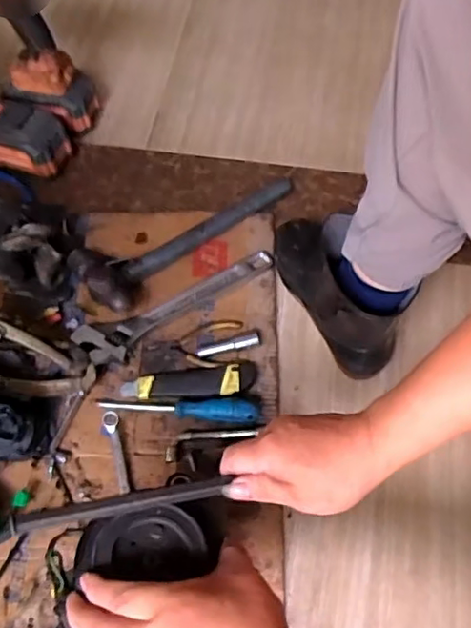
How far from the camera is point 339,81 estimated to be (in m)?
1.057

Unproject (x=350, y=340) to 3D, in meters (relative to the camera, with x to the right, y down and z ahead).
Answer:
(0.135, 0.033, 0.687)

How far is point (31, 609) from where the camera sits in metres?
0.610

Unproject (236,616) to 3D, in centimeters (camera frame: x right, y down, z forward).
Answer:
(0.1, 19.8, 37.0)

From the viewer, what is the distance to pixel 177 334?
0.774m

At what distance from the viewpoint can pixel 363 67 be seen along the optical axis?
1075 millimetres

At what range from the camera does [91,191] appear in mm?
931

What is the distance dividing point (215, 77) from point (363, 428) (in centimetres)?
79.2

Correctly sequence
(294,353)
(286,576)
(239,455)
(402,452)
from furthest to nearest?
(294,353)
(286,576)
(239,455)
(402,452)

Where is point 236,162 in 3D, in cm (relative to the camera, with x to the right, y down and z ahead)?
(0.5, -23.1, 94.9)

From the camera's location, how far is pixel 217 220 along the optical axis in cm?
84.5

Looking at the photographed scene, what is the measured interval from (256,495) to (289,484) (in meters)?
0.030

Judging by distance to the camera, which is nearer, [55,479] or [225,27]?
[55,479]

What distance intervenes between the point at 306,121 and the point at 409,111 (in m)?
0.582

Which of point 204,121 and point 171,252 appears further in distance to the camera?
point 204,121

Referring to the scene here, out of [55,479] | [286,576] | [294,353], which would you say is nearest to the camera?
[286,576]

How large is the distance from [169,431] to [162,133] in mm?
487

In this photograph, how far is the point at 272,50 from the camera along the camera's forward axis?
1.093m

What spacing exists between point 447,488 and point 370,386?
0.523 ft

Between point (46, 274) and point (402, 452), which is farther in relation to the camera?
point (46, 274)

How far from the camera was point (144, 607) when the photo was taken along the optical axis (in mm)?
377

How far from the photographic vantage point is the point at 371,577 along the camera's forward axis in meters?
0.613

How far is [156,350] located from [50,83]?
1.471 feet
